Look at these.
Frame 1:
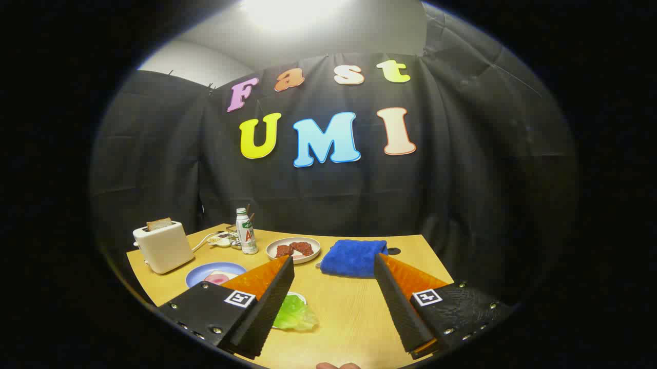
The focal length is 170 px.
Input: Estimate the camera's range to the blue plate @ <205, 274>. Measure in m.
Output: 0.332
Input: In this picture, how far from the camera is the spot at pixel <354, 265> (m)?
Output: 0.400
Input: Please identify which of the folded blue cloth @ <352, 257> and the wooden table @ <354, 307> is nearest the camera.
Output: wooden table
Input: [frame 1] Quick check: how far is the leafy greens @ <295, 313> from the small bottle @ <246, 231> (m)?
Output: 0.412
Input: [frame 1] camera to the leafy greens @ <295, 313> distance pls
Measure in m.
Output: 0.228
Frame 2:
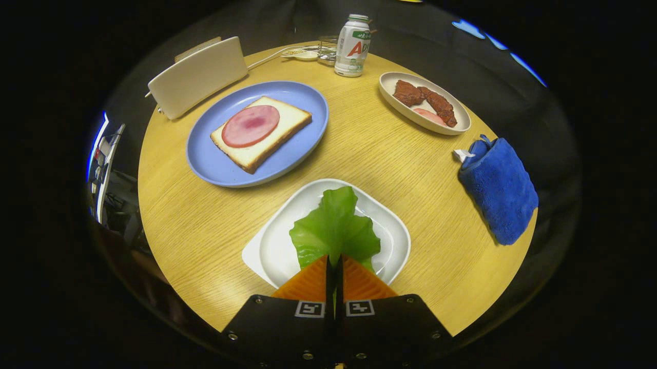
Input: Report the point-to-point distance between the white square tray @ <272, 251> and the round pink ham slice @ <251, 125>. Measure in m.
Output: 0.178
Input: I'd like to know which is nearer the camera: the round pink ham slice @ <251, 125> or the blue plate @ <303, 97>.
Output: round pink ham slice
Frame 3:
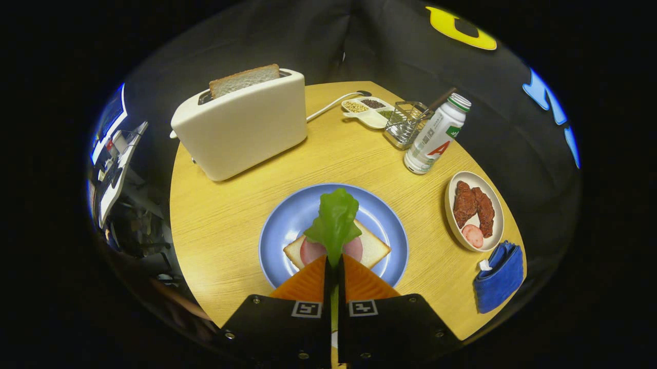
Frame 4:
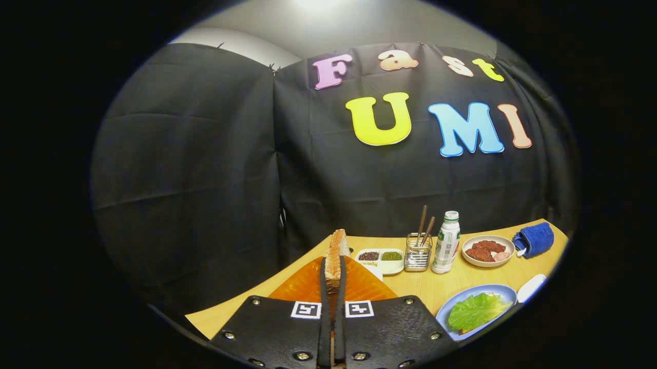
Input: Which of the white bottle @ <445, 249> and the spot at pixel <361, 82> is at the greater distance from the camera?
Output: spot at pixel <361, 82>
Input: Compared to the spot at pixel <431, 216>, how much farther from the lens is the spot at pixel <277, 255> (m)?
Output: 0.202
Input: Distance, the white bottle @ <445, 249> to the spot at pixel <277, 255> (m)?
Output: 0.842
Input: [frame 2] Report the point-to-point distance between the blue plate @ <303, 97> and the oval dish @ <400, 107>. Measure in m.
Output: 0.158
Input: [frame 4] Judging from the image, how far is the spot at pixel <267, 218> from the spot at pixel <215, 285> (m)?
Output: 0.509
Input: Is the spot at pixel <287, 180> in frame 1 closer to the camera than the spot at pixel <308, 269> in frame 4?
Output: no
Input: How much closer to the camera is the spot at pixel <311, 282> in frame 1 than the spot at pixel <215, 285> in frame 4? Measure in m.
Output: 0.093
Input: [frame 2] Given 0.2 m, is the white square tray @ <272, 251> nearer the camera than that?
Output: yes
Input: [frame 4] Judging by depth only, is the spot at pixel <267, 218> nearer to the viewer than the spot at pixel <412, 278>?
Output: no
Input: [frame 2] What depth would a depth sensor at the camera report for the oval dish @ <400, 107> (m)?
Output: 0.228
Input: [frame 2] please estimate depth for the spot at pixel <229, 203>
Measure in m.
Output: 0.173
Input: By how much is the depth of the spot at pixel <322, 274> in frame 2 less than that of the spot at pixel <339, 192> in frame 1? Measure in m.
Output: 0.719
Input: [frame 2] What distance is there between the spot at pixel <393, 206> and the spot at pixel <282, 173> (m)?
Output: 0.134
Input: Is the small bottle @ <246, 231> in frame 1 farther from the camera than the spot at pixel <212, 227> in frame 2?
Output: yes
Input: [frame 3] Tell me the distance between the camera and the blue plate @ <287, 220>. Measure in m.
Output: 0.232
